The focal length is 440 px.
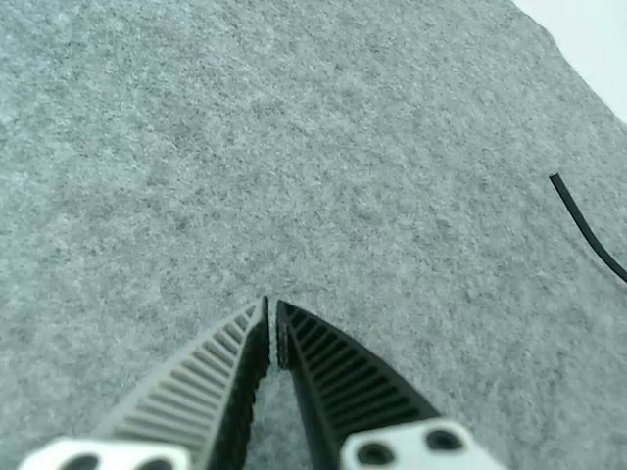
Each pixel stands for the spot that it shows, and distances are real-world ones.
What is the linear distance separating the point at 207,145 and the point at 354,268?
0.07 metres

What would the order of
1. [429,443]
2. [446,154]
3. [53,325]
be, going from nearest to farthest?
[429,443] < [53,325] < [446,154]

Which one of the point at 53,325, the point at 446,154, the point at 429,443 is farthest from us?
the point at 446,154

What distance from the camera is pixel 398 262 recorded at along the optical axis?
17.2 cm

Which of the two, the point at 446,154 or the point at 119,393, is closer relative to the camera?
the point at 119,393

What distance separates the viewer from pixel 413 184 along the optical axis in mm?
183

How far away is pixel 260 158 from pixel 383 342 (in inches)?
3.19

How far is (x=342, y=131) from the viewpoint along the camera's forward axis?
17.7cm

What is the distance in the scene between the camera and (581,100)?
0.775ft

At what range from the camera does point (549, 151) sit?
0.22m

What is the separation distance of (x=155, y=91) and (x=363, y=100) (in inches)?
3.22

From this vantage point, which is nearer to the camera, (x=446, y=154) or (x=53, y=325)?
(x=53, y=325)

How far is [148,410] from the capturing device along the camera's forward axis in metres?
0.10

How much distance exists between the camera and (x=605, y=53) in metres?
0.25

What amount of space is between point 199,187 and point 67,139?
4.7 centimetres

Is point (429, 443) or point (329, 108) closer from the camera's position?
point (429, 443)

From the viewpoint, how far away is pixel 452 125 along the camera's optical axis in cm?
19.7

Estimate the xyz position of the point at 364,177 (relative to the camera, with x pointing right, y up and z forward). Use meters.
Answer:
(0.023, 0.021, 0.175)

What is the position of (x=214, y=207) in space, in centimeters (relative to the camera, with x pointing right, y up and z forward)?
(-3.1, 0.8, 14.9)

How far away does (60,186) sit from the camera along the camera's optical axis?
0.14 metres

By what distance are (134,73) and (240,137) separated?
40 mm

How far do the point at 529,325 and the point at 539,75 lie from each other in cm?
12.4

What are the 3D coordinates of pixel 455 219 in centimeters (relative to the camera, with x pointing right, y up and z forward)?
(6.3, 0.5, 18.8)
